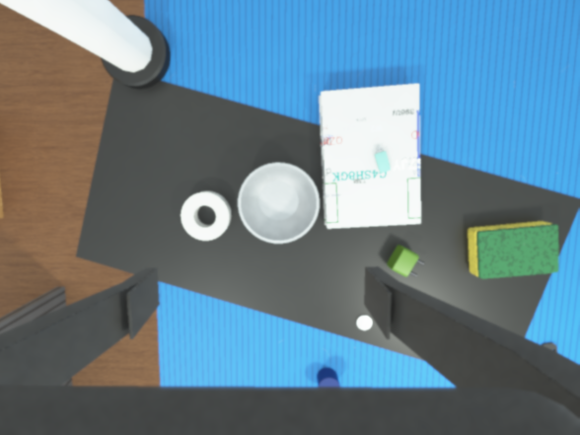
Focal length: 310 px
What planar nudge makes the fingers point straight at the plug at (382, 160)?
That's 14.5 centimeters to the right and 5.5 centimeters up.
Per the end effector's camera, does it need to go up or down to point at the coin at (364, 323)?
Go down to aim at the coin at (364, 323).
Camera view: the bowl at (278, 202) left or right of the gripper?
Looks like right.
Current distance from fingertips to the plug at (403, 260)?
33.6 centimeters away.
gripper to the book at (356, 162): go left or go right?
Going by the photo, right.
